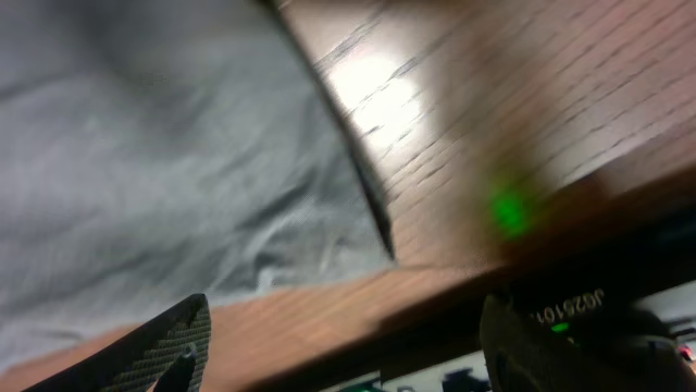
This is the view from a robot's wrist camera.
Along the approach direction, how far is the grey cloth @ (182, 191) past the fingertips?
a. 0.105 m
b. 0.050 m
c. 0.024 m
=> b.
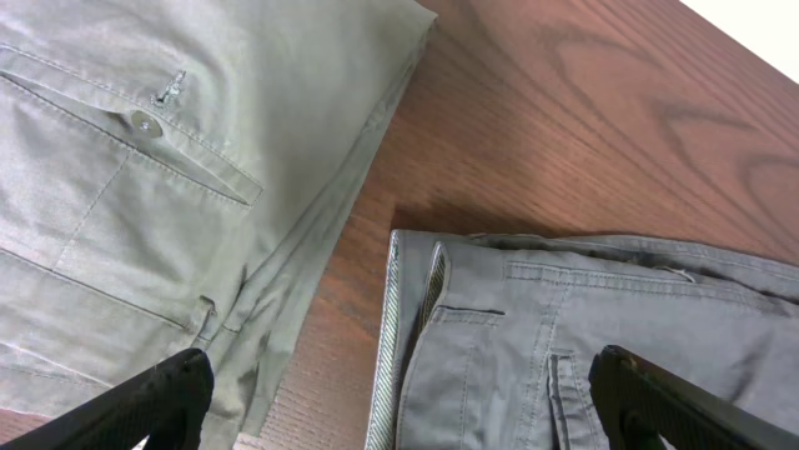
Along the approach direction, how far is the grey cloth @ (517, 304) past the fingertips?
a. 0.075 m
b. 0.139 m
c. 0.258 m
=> b.
